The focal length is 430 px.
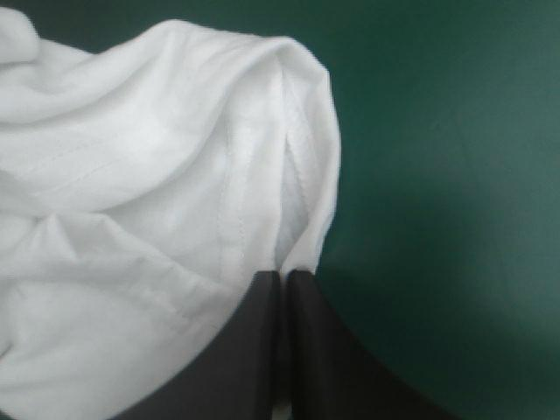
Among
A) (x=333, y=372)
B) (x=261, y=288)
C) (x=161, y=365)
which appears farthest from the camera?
(x=161, y=365)

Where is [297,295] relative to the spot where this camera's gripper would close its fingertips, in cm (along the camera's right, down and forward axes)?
(0.3, -0.7, -2.0)

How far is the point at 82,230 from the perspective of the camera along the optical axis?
0.435 feet

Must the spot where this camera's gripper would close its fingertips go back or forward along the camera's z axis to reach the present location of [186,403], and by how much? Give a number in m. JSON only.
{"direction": "back", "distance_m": 0.060}

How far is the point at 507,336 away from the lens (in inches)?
4.23

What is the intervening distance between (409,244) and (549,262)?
0.033 m

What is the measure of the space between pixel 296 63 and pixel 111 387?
0.110 meters

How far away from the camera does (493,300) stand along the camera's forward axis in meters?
0.108

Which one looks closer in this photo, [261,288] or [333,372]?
[333,372]

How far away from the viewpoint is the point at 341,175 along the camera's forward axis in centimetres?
12.5

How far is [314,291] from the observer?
104mm

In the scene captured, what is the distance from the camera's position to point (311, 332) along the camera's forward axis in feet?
0.285

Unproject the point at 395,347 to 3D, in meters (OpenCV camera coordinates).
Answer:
(0.032, 0.043, 0.118)

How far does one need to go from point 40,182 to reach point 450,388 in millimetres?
132

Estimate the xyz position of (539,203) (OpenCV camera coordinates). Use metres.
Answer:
(0.063, 0.003, 0.106)

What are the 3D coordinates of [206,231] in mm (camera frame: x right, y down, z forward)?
(-22, 13, 133)

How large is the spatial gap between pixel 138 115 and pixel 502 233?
0.110 meters

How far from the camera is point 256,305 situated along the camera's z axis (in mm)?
97

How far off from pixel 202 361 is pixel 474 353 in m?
0.074

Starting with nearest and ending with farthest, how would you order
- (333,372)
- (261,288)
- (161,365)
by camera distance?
1. (333,372)
2. (261,288)
3. (161,365)

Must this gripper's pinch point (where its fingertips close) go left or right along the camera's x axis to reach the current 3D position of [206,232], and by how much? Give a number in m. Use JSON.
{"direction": "left", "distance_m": 0.024}

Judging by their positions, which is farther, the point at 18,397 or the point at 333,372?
the point at 18,397

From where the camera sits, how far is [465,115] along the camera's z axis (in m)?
0.115

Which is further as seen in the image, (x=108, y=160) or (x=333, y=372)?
(x=108, y=160)

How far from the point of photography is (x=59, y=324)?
5.15 inches

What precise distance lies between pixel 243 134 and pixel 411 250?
0.060m

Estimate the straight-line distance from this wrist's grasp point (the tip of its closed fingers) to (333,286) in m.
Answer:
0.015
